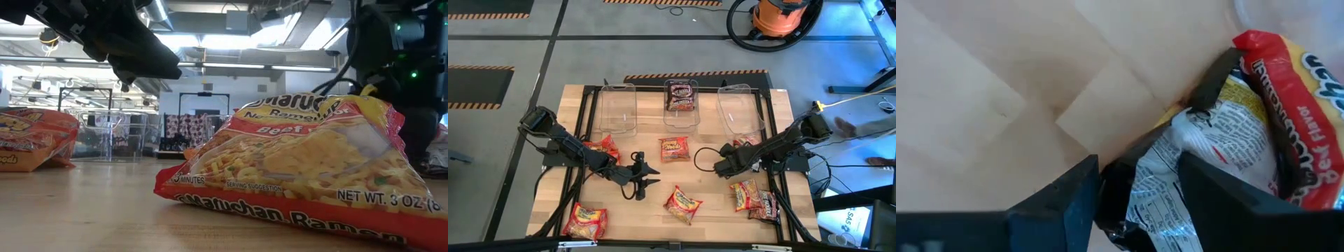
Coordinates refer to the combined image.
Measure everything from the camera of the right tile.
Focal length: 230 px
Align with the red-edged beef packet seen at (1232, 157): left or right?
right

